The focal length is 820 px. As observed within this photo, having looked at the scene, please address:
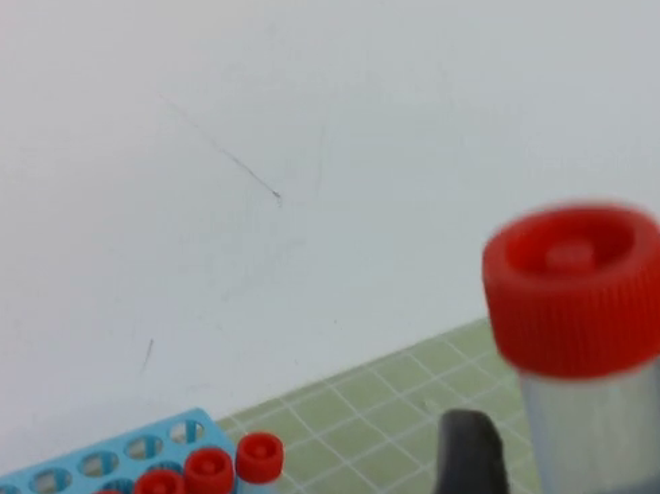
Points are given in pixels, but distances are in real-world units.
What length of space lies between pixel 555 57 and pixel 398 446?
37.7 cm

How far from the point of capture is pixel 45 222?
51.9cm

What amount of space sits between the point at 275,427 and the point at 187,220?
0.661 ft

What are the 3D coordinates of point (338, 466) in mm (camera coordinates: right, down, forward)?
(7, 173, 642)

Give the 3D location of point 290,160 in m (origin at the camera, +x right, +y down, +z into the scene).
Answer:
(-0.030, -0.064, 0.614)

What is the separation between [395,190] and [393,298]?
11.3 centimetres

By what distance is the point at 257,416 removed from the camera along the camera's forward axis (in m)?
0.688

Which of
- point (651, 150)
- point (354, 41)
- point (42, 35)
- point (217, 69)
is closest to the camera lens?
point (42, 35)

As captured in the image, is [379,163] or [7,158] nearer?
[7,158]

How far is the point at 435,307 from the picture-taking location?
2.617ft

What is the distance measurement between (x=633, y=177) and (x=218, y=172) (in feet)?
1.771

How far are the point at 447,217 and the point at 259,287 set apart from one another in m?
0.203

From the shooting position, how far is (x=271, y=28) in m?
0.558

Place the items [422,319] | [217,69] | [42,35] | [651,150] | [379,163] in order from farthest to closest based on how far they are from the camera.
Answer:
1. [651,150]
2. [422,319]
3. [379,163]
4. [217,69]
5. [42,35]

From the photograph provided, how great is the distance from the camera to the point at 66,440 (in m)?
0.599

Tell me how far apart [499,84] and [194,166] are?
0.297 metres

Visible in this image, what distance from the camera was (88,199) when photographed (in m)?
0.529

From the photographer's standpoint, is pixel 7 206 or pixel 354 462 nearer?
pixel 7 206

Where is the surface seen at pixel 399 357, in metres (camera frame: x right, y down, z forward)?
(0.066, 0.106, 0.780)

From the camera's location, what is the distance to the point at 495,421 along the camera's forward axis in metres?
0.704

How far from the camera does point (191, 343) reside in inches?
24.84

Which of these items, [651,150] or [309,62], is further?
[651,150]

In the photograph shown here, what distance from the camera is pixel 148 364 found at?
614mm
